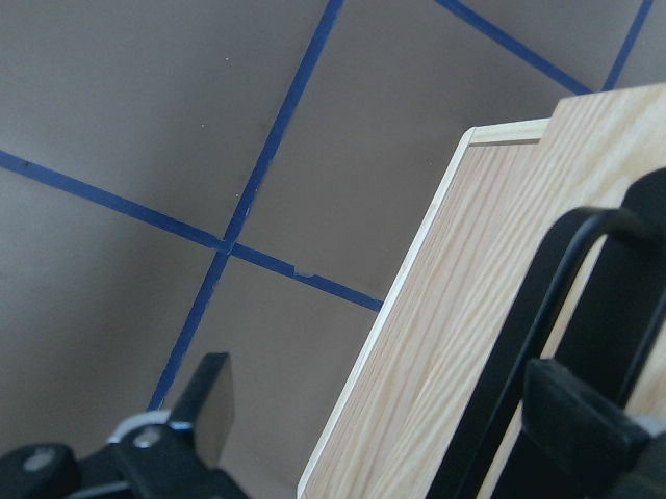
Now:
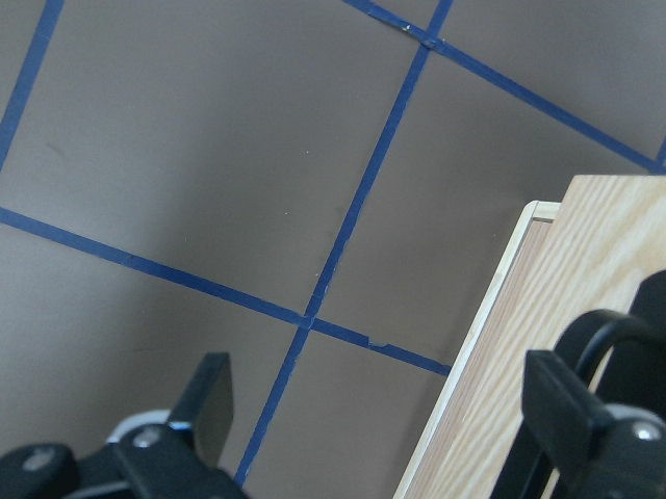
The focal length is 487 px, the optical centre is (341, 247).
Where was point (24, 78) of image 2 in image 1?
out of view
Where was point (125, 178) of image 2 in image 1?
[18, 74]
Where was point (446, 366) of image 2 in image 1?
[378, 301]
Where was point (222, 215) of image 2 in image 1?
[130, 123]
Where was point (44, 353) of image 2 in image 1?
out of view
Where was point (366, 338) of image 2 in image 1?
[292, 267]
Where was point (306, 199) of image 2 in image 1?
[225, 111]
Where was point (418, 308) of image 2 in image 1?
[348, 237]
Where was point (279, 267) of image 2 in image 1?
[195, 185]
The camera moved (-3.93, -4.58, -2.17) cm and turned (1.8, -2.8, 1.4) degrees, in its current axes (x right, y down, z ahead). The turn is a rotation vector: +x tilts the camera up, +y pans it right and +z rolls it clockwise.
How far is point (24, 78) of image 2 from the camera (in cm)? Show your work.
Same point in image 1: out of view, so can't triangulate
Depth ≈ 31.5 cm
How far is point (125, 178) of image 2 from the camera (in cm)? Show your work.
Same point in image 1: (18, 74)
Lens distortion: small
With the camera's turn undone = (18, 74) rotated by (-1.8, 2.8, -1.4) degrees = (51, 103)
Shift in y = 103 - 178 = -75 px
Pixels from centre = 103 - 247 = -144 px
Depth = (focal length · move down - pixels from centre · move ahead) / shift = (487 · (-4.58) - (-144) · (-2.17)) / (-75) = (-2230.46 - 312.48) / (-75) = -2542.94 / (-75) = 33.9 cm
